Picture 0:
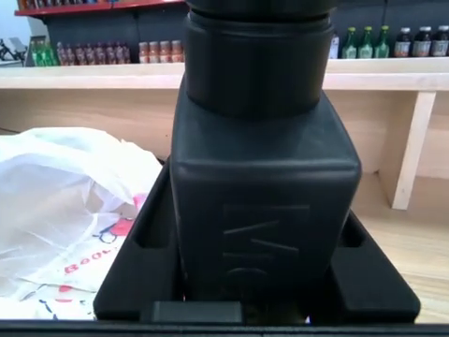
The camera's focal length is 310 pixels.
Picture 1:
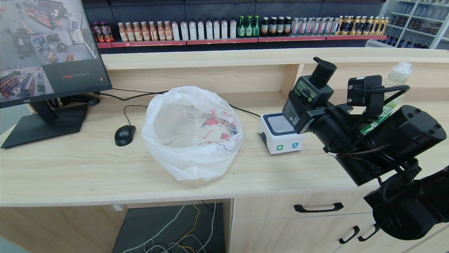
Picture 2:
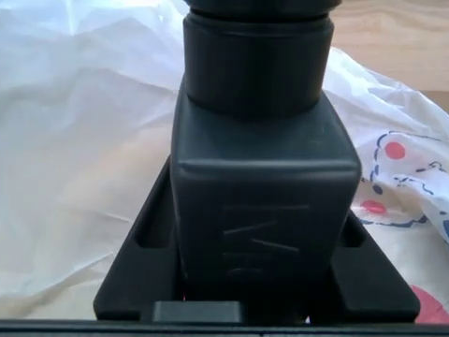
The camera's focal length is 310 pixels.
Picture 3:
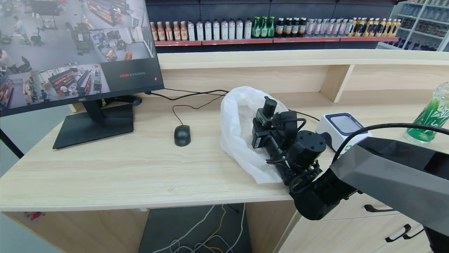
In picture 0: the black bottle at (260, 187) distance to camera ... 6cm
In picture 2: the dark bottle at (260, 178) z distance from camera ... 6cm
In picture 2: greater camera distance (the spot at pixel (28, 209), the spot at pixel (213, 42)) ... the spot at pixel (28, 209)
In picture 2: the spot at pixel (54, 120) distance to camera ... 15cm
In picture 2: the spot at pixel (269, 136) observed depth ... 6cm
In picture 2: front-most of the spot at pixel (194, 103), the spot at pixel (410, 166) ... the spot at pixel (194, 103)
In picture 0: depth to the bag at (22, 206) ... 40cm
